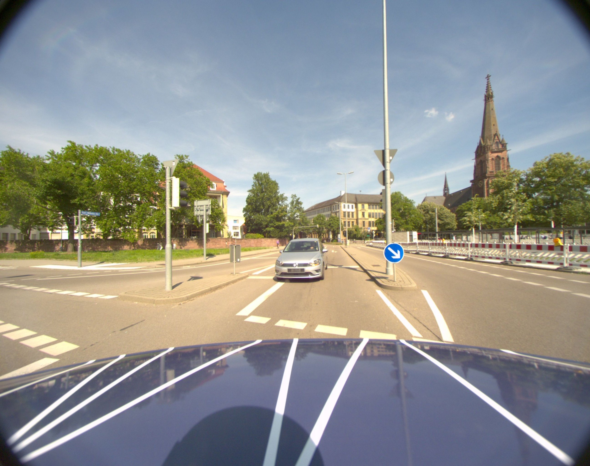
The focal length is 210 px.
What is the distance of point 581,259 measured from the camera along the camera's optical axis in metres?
15.6

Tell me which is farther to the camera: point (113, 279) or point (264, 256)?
point (264, 256)

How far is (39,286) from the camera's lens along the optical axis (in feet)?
26.4

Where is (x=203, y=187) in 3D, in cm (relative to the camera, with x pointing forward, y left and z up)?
(4103, 1833, 949)

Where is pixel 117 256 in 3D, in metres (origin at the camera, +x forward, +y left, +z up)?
(18.81, 16.23, -1.91)

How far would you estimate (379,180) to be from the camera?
24.6ft

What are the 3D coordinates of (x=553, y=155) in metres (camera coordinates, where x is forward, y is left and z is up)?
(46.97, -58.35, 18.00)

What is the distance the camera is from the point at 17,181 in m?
31.9

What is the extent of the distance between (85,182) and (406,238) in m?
47.7

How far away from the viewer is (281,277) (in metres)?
7.12

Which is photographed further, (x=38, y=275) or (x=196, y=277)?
(x=38, y=275)

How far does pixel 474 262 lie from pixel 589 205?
5937 cm

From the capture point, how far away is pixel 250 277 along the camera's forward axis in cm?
931

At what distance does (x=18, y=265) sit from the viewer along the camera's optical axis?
45.5 feet

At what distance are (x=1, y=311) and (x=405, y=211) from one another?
294 feet

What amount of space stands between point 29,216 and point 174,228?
1931cm

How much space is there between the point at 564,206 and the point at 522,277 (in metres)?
62.5

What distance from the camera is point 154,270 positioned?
12997 millimetres

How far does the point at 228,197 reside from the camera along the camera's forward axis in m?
58.6

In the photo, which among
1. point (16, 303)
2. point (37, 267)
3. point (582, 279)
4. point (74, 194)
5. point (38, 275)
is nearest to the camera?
point (16, 303)

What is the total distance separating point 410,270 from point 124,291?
11313mm

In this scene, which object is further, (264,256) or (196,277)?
(264,256)

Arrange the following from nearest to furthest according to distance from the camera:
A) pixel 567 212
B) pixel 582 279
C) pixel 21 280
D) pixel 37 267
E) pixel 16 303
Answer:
1. pixel 16 303
2. pixel 582 279
3. pixel 21 280
4. pixel 37 267
5. pixel 567 212
